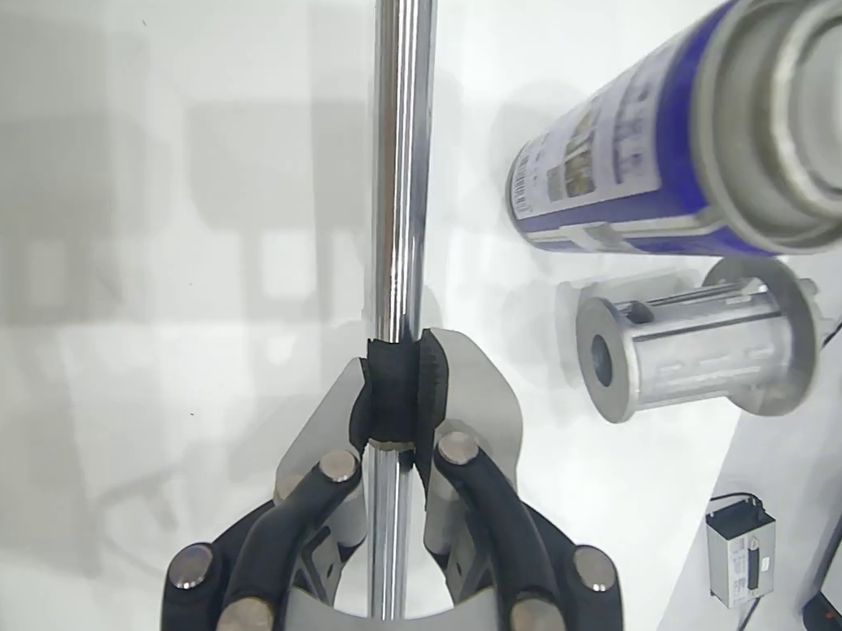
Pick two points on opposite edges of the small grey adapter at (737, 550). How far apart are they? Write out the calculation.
Real size ≈ 15.2 cm
Opposite edges: (707, 550), (775, 550)
Size in the image = 775 − 707 = 68 px
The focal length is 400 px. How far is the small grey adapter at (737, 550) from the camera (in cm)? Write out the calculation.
Depth = focal length × real size / size in the image = 400 × 15.2 / 68 = 89.4 cm
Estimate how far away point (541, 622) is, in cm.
6.1
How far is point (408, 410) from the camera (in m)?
0.114
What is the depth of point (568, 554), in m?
0.071
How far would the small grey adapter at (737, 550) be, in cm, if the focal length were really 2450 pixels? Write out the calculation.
Depth = focal length × real size / size in the image = 2450 × 15.2 / 68 = 547.6 cm
